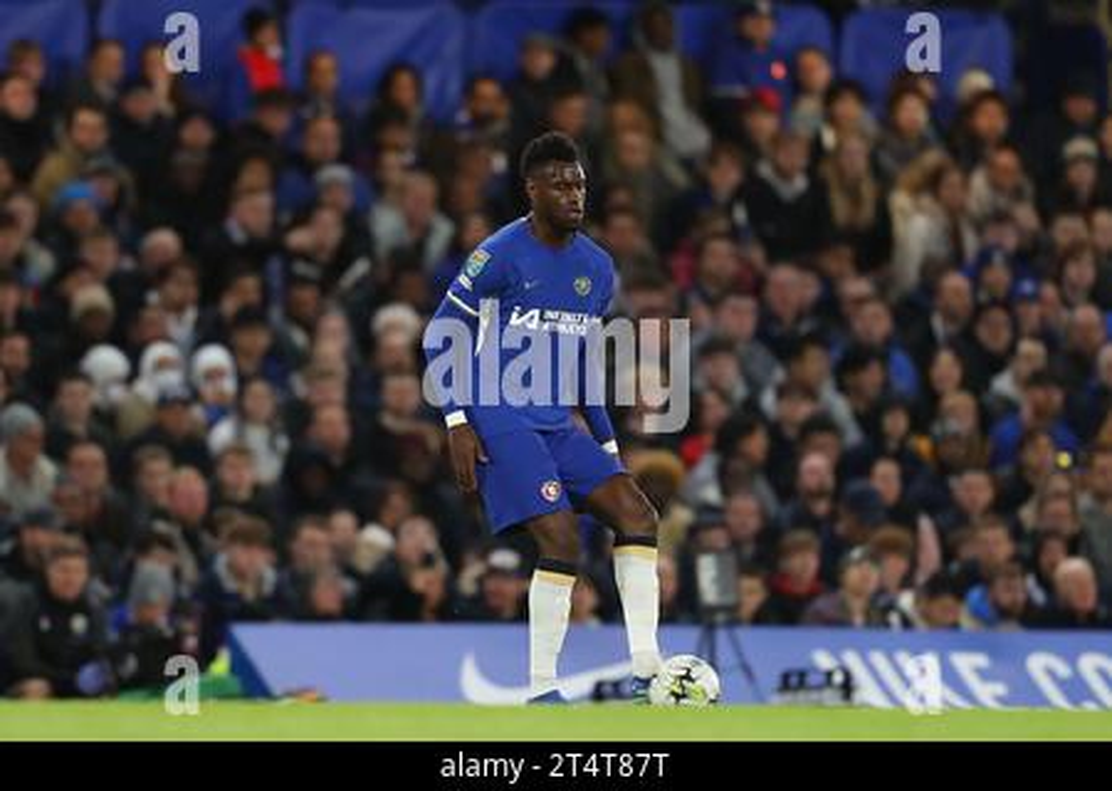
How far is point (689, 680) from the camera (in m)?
14.664
